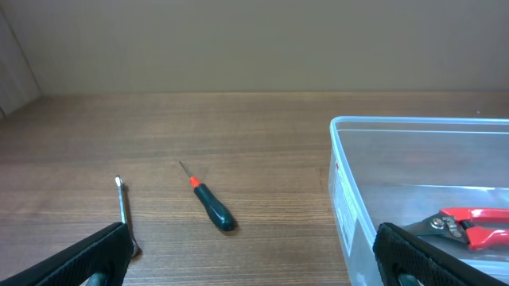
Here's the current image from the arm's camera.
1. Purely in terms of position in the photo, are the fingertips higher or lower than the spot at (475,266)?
Higher.
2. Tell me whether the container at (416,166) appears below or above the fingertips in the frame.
Above.
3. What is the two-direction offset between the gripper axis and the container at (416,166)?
Right 20.6 centimeters; down 9.8 centimeters.
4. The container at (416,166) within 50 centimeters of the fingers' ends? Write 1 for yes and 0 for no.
1
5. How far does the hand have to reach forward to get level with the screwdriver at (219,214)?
15.7 centimeters.
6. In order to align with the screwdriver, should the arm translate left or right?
Left.
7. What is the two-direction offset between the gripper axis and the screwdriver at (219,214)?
Left 3.9 centimeters; down 12.9 centimeters.
